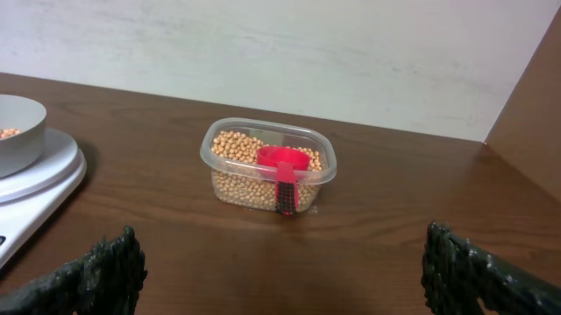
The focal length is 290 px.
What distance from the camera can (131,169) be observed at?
38.5 centimetres

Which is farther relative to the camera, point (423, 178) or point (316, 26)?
point (316, 26)

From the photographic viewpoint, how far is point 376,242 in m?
0.330

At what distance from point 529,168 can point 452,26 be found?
31.9 centimetres

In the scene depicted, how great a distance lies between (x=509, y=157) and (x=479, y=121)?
0.331ft

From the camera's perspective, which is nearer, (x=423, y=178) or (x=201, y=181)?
(x=201, y=181)

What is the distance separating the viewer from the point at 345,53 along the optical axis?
1.830 feet

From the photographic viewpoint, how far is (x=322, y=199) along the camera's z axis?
38.4cm

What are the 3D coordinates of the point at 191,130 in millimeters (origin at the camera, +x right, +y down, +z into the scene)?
(-150, -44, 497)

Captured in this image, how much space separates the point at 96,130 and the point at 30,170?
178 mm

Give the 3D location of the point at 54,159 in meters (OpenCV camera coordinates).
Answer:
(-0.253, 0.004, 0.320)

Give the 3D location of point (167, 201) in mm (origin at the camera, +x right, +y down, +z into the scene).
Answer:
(-132, 55, 342)

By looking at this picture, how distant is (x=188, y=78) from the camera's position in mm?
573

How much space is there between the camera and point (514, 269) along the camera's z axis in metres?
0.062

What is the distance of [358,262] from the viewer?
30.4 cm

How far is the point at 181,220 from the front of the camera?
0.320 m

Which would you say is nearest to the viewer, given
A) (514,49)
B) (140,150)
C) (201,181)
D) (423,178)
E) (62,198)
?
(62,198)

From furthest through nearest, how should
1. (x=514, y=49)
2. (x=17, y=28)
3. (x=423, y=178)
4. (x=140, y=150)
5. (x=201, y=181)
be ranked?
(x=514, y=49)
(x=17, y=28)
(x=423, y=178)
(x=140, y=150)
(x=201, y=181)

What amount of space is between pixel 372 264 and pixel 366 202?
106 millimetres

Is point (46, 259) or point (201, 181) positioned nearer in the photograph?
point (46, 259)

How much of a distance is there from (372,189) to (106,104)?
50.9 centimetres

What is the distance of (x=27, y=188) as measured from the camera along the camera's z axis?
27.6 centimetres

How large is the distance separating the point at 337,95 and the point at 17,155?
1.703 feet
